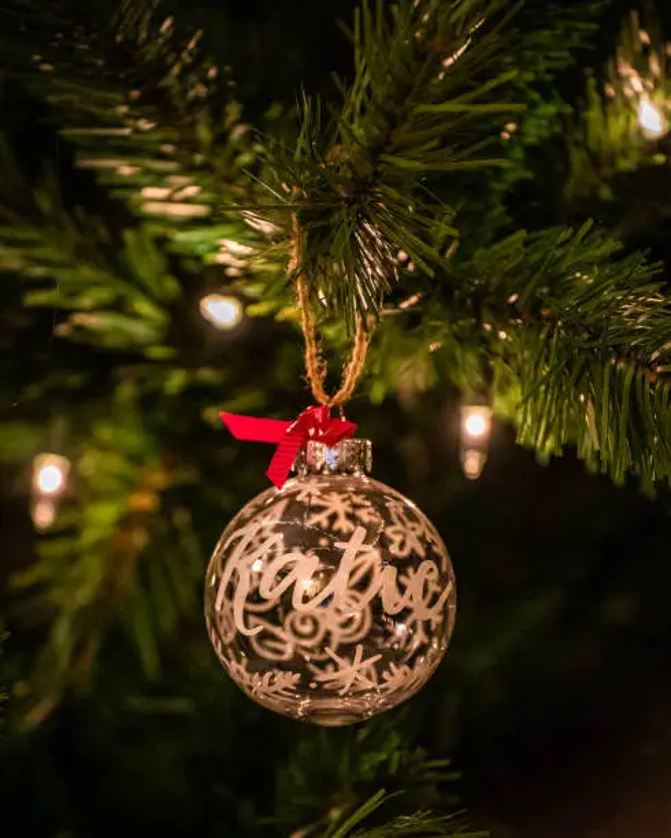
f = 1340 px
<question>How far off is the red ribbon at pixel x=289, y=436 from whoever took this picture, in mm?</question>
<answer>435 mm</answer>
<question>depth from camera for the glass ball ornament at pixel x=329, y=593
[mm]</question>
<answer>405 mm</answer>
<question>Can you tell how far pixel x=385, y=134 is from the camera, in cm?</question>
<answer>36.0 cm</answer>
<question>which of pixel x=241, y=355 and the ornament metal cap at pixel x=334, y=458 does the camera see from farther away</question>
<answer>pixel x=241, y=355</answer>
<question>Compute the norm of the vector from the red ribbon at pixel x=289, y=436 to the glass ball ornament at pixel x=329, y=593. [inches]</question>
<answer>2.3 in</answer>
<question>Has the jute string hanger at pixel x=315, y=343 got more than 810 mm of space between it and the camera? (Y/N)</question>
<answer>N</answer>
